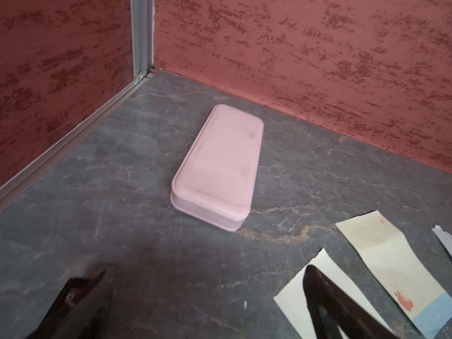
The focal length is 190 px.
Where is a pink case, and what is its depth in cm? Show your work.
Position in the image: (214, 178)
Edge pixels: (189, 151), (255, 179)
Size in pixels = sqrt((255 - 189)^2 + (179 - 151)^2) = 72 px
Physical size: about 8.7 cm
Distance from the camera = focal length * physical size / size in pixels = 190 * 8.7 / 72 = 23.0 cm
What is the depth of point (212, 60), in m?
0.43
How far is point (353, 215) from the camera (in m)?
0.28
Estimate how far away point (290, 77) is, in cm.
41.4
